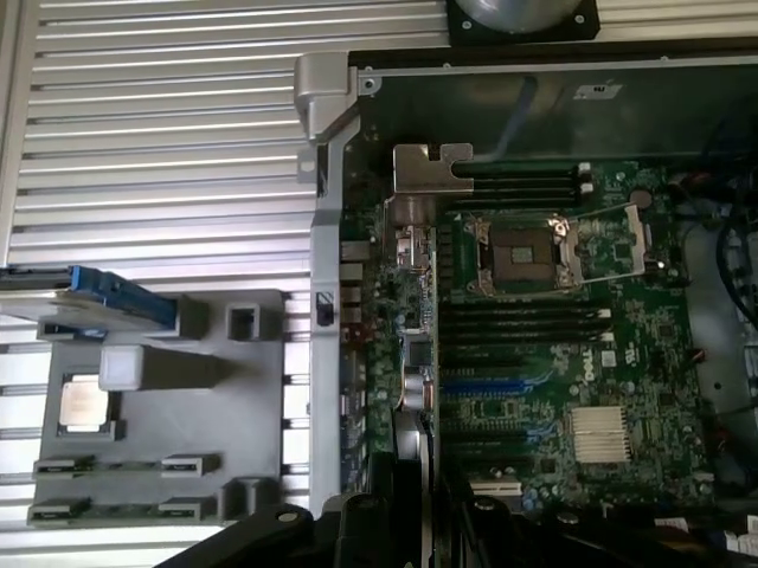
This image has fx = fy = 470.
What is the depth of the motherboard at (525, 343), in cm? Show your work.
True size ~ 30.8 cm
Opposite edges: (522, 165), (528, 510)
Size in the image = sqrt((528 - 522)**2 + (510 - 165)**2) = 345 px
Distance = focal length * true size / size in the image = 470 * 30.8 / 345 = 42.0 cm
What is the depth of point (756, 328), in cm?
38.5
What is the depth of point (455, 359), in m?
0.411
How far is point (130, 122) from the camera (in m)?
0.489
